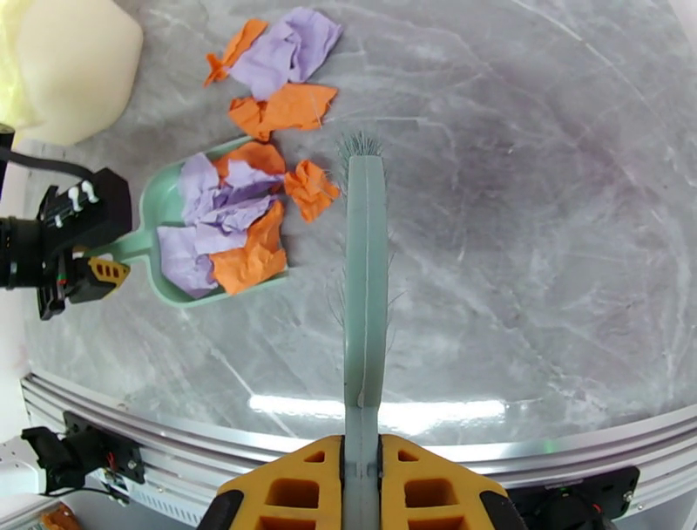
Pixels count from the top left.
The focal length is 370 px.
Let me know the depth of the paper scraps at (232, 240).
a. 21.0 cm
b. 44.9 cm
c. 65.8 cm
d. 30.7 cm
d.
Give me the direct distance from the matching green hand brush at (364, 288) to the paper scraps at (232, 240).
a. 25.7 cm
b. 36.6 cm
a.
Which one is more distant from the lens: the matching green hand brush at (364, 288) or the bench at (540, 218)?
a. the matching green hand brush
b. the bench
b.
